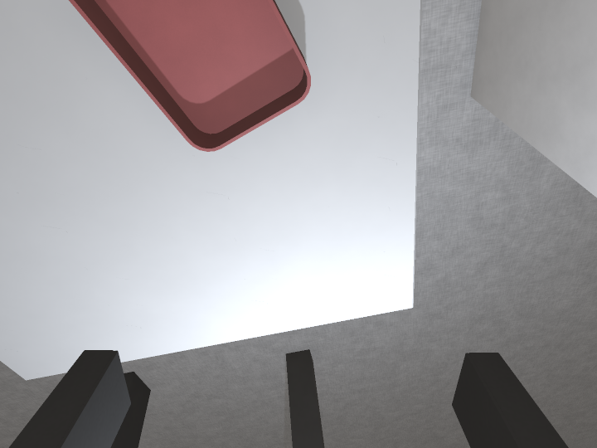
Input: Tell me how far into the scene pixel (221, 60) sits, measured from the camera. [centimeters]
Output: 27.7 centimeters
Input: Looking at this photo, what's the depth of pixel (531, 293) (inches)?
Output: 59.5 inches
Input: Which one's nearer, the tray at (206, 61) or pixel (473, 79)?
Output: the tray at (206, 61)
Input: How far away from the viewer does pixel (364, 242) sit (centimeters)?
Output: 41.2 centimeters
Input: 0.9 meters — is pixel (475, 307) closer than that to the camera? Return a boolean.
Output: false
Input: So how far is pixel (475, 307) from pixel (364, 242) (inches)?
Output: 52.9 inches
